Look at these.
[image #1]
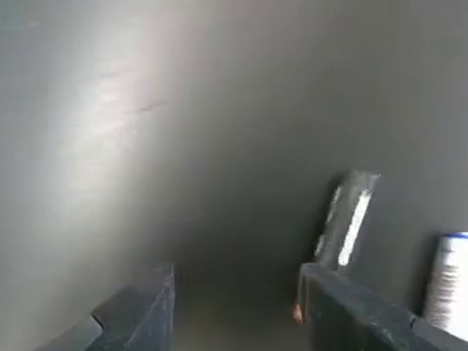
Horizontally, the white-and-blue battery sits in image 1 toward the right.
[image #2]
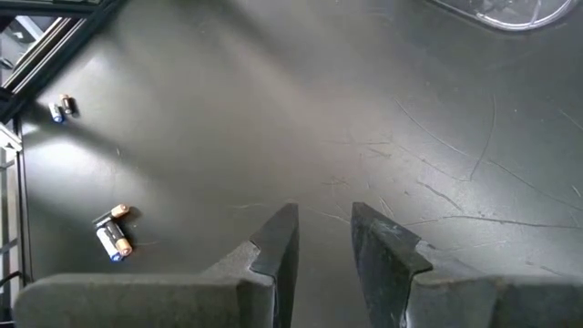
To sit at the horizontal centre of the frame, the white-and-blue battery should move right.
